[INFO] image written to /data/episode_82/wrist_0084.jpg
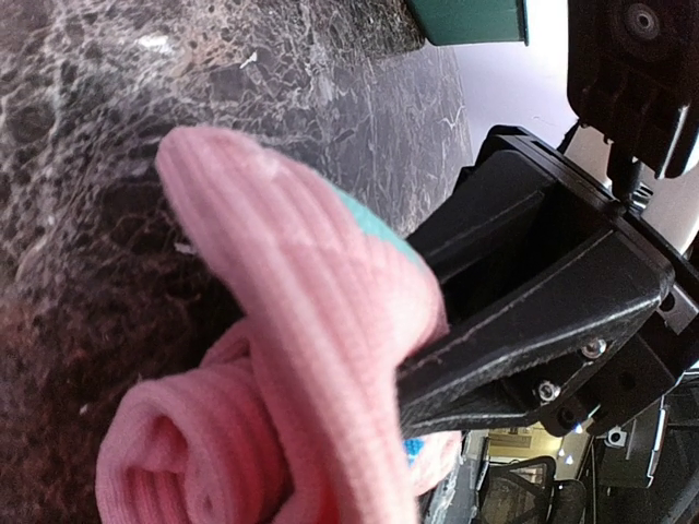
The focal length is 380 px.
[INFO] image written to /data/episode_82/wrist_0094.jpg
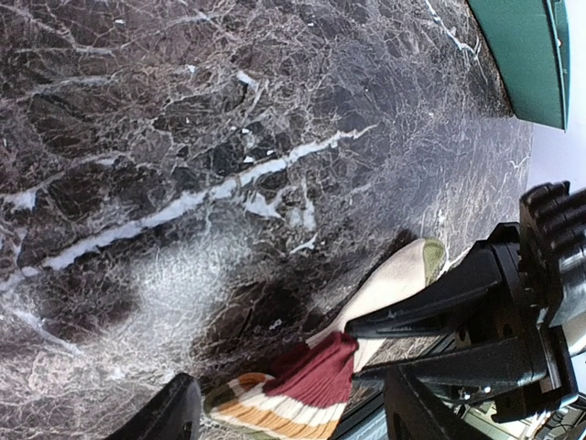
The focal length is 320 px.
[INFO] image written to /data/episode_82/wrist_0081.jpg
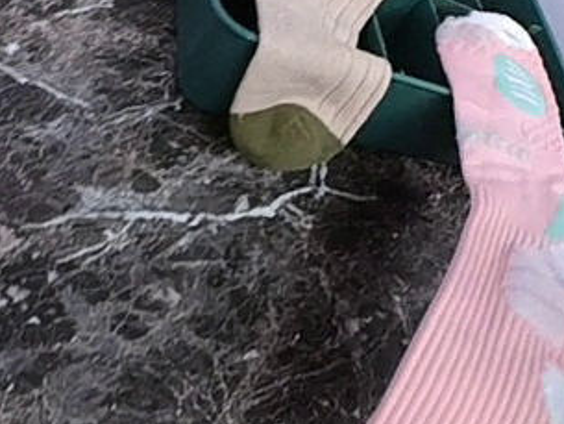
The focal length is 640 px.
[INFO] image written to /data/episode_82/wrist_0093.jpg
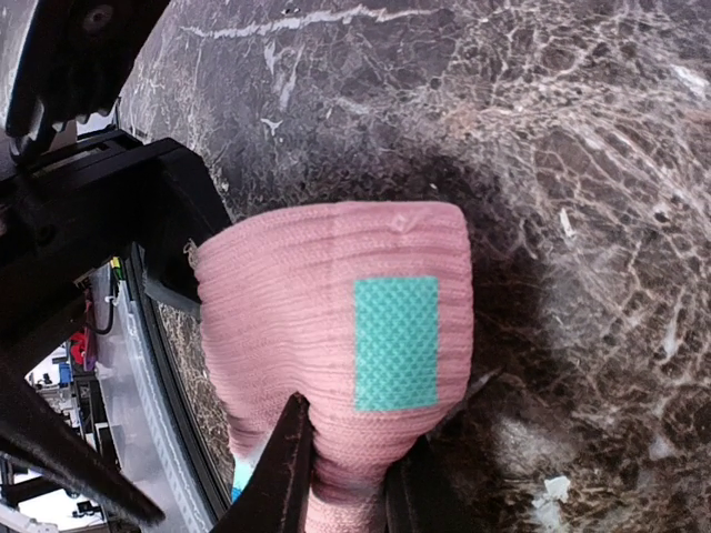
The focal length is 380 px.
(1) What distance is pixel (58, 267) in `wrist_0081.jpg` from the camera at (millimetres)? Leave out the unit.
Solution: 304
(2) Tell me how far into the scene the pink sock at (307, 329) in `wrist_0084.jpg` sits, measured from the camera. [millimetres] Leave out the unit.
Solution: 46
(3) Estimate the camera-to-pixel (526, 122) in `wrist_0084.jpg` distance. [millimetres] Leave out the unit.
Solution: 501
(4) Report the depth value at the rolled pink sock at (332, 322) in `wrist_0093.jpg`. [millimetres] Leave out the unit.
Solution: 64
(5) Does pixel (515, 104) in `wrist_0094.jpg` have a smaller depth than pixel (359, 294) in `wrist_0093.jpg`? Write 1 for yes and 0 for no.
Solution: 0
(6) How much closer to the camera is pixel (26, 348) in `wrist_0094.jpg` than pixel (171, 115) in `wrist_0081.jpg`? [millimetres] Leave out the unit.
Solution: 292
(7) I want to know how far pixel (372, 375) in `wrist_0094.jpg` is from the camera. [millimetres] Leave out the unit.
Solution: 122
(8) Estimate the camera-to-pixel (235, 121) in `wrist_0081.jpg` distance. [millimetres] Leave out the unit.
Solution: 348
